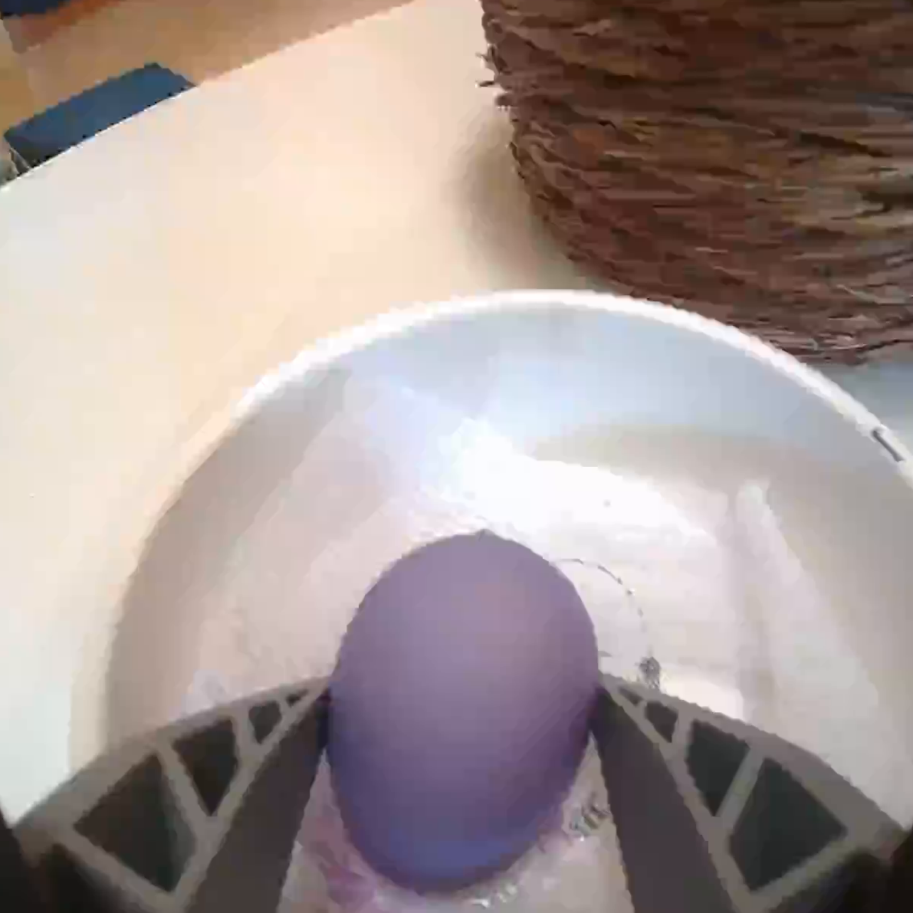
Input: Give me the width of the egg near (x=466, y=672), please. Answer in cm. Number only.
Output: 3.8
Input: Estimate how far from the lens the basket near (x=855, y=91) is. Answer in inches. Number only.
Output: 5.1
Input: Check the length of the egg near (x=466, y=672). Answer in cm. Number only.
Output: 5.6
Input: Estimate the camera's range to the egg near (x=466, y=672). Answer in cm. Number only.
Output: 10.0
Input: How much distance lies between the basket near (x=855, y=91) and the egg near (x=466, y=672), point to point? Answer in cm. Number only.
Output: 12.7
